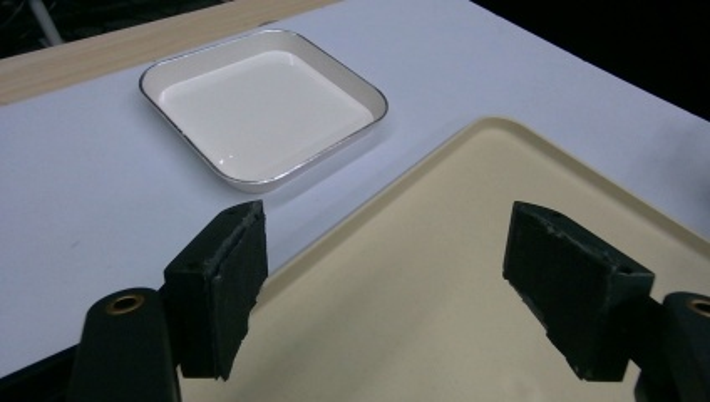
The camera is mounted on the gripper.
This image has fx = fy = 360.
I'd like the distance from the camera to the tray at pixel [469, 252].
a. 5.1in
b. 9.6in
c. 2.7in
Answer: b. 9.6in
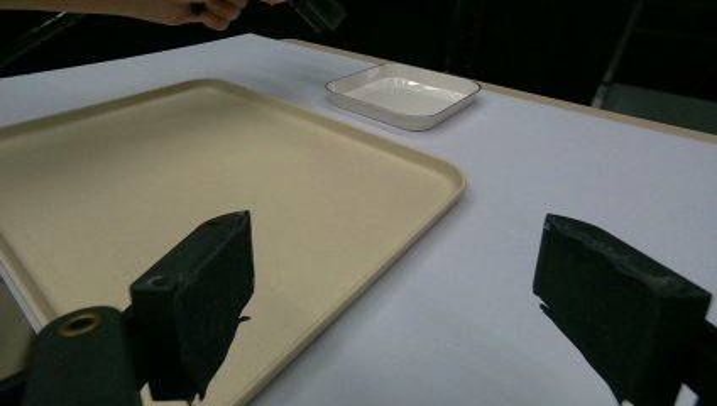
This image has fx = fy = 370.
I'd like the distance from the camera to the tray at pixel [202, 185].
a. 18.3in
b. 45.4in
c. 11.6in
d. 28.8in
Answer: c. 11.6in
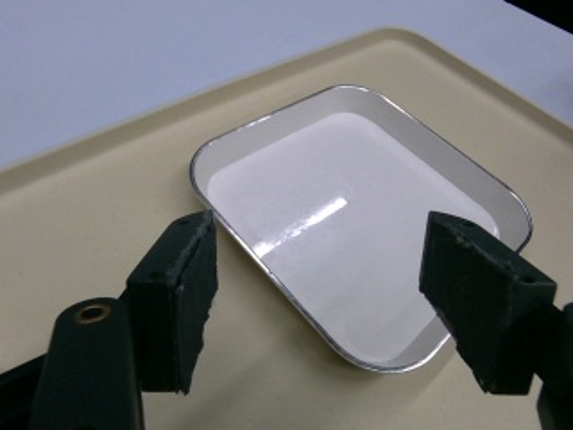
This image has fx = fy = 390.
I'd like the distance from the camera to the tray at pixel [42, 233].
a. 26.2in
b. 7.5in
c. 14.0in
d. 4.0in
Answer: b. 7.5in
